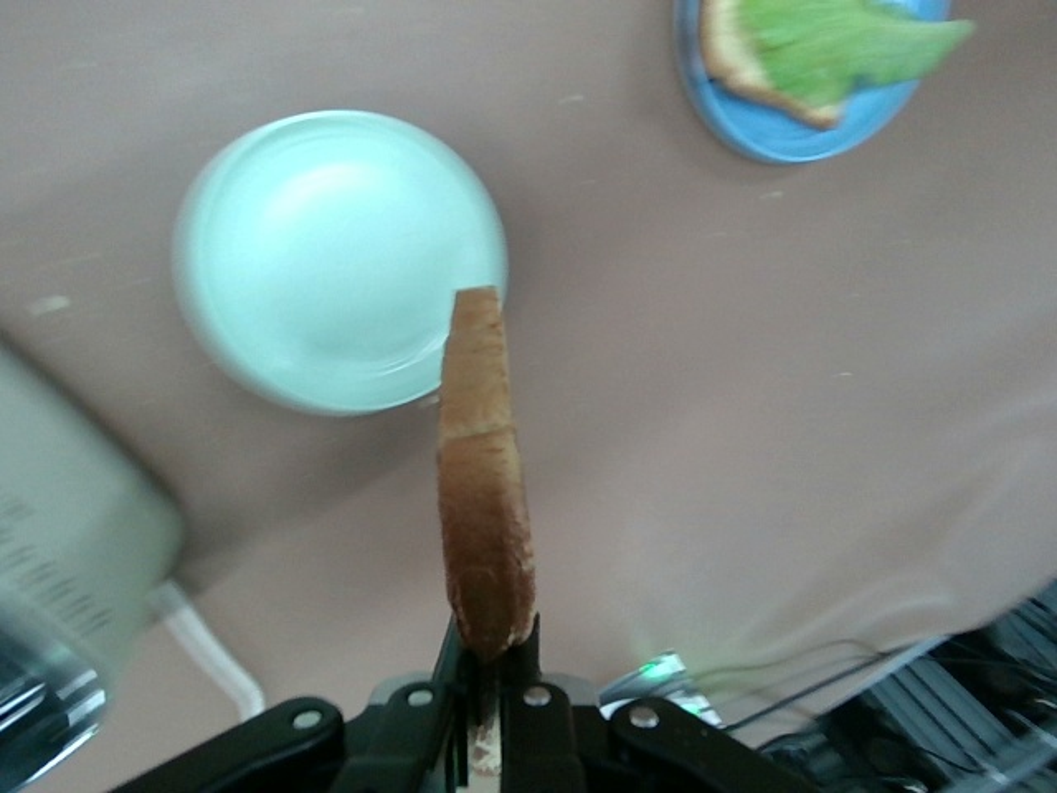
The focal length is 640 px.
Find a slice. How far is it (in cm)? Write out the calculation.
Pixel: (489, 569)
Edges: (438, 480), (520, 470)
Size in pixels = sqrt((520 - 438)**2 + (480 - 470)**2) = 83 px
True size ~ 1.6 cm
Depth = focal length * true size / size in pixels = 640 * 1.6 / 83 = 12.3 cm
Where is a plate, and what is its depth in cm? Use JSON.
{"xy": [332, 232], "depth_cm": 38.1}
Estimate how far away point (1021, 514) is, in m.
0.718
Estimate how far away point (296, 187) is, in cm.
37.1
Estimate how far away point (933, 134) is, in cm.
50.7
